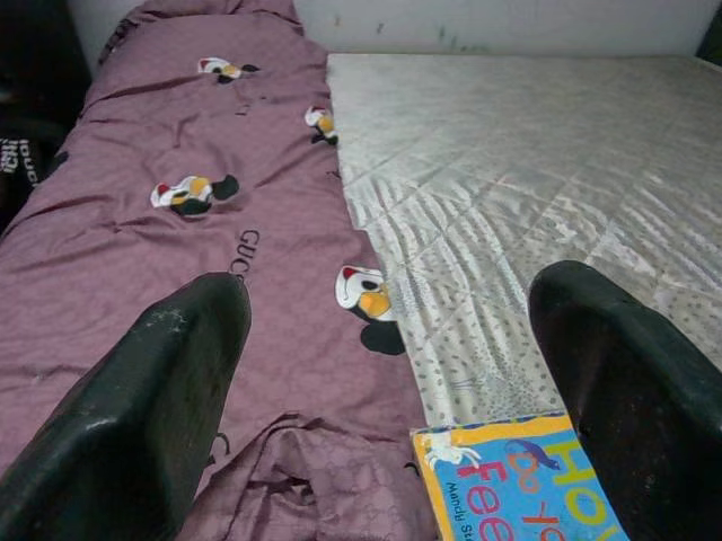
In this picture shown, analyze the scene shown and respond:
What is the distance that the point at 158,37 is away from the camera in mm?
1030

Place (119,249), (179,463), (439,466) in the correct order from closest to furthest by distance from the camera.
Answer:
(179,463) < (439,466) < (119,249)

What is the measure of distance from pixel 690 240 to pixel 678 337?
780mm

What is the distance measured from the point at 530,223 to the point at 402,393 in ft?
1.274

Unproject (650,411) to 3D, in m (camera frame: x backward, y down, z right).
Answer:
(-0.064, 0.020, 0.040)

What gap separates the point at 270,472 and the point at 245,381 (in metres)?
0.128

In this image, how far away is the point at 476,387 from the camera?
48.0 centimetres

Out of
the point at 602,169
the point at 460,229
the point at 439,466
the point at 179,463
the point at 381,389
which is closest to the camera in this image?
the point at 179,463

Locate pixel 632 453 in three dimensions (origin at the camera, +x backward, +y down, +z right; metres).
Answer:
(-0.069, 0.028, 0.040)

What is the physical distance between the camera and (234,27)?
109.4cm

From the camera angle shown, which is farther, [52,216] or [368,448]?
[52,216]

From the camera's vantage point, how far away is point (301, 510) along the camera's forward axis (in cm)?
33.9

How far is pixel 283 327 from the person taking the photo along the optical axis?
1.627ft

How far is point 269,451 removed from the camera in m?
0.330

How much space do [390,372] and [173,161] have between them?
1.696 feet

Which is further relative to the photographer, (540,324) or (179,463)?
(540,324)

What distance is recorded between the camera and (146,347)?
67 mm

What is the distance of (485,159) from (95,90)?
78.4cm

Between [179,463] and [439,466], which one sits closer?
[179,463]

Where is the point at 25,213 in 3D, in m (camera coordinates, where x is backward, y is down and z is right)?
(-0.647, -0.080, -0.478)

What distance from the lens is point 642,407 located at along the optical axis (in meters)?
0.066

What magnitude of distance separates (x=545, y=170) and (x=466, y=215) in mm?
236

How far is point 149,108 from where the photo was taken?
874 mm
